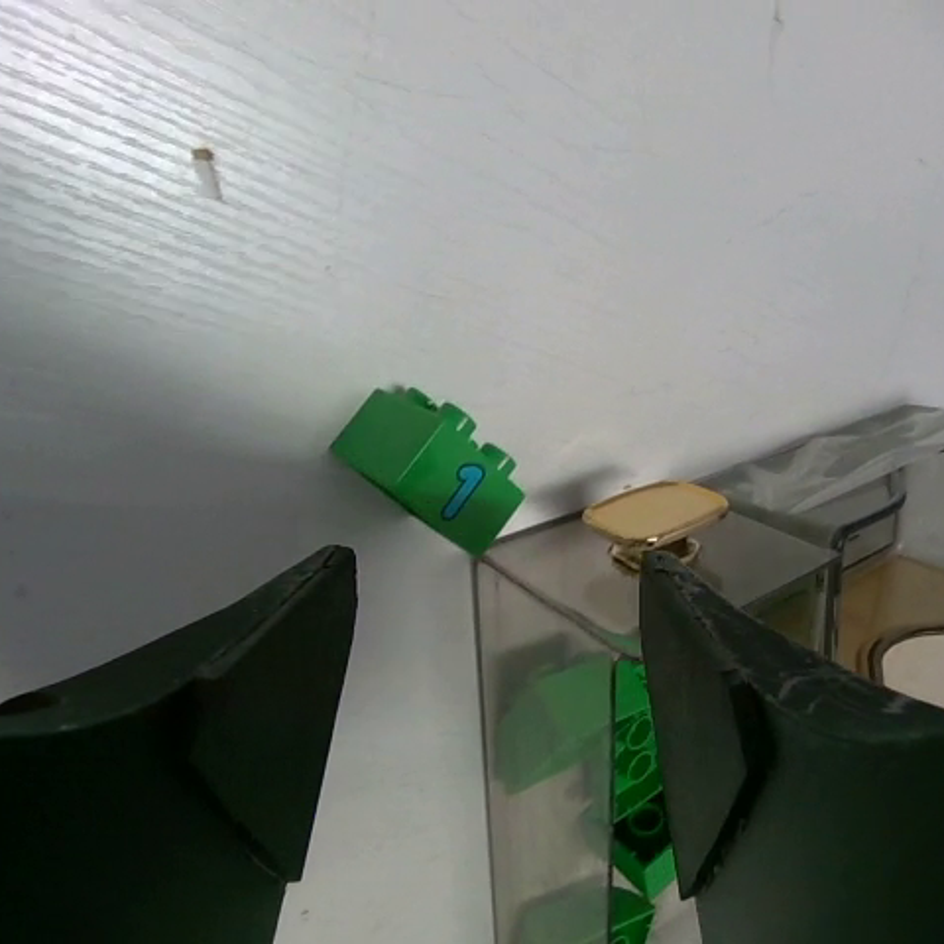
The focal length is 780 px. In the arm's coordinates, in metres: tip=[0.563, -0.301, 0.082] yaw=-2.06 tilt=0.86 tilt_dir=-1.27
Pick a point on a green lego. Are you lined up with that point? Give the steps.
Green lego: at (408, 443)
Where the gripper would land if lowered vertically: (423, 527)
Error right in the image ≈ 0.000 m
Error up in the image ≈ 0.018 m
Image right, in the arm's axes = (cos(yaw), sin(yaw)) = (cos(-2.06), sin(-2.06)) = (-0.470, -0.883)
Image up, in the arm's axes = (-sin(yaw), cos(yaw)) = (0.883, -0.470)
Move = error right × image right + error up × image up = 0.000 × (-0.470, -0.883) + 0.018 × (0.883, -0.470) = (0.016, -0.008) m
Goal = tip + move = (0.563, -0.301) + (0.016, -0.008) = (0.579, -0.309) m
Length of the move = √(0.016² + (-0.008)²) = 0.018 m
Lined up (within 0.02 m)? 0.018 < 0.02, so yes
